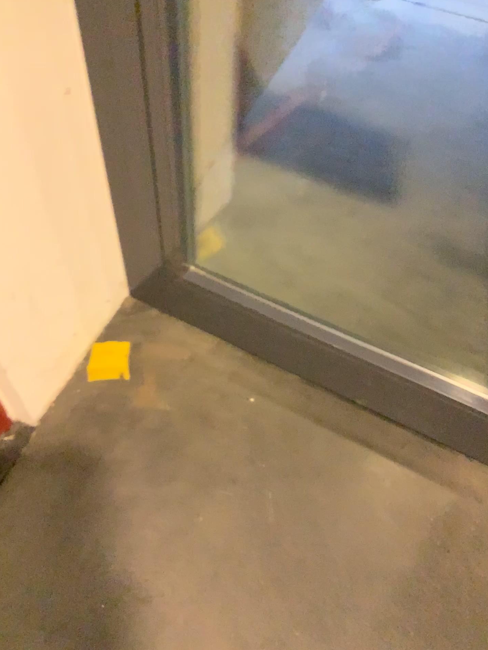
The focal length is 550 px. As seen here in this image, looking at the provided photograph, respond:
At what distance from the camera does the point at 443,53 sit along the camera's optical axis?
8.77 ft

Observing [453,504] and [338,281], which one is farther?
[338,281]

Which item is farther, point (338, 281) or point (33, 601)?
point (338, 281)

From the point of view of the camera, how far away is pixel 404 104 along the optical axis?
238cm

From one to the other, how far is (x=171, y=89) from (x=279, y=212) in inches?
36.4

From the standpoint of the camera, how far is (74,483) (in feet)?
4.26

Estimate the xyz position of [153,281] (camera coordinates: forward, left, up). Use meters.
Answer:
(1.55, 0.25, 0.12)

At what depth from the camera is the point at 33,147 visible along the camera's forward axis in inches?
40.5

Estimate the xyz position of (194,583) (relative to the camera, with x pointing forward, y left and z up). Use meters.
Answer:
(1.18, 0.10, -0.55)

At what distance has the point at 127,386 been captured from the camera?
147 cm

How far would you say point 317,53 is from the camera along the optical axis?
256 cm

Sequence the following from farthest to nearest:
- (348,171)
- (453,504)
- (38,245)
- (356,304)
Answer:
(348,171) > (356,304) > (453,504) > (38,245)

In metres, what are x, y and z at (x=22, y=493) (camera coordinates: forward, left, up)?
(1.28, 0.51, -0.39)

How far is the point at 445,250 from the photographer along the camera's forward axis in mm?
1850

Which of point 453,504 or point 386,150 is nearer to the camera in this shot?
point 453,504

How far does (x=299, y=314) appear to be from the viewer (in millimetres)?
1380

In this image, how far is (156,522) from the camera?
1250mm

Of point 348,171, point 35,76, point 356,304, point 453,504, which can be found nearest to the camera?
point 35,76

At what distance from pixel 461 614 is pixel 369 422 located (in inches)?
18.2

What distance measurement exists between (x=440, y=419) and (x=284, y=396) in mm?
393

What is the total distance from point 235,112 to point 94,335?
89 centimetres

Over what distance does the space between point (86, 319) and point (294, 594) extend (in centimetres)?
83

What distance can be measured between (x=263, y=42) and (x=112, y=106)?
1.40 metres
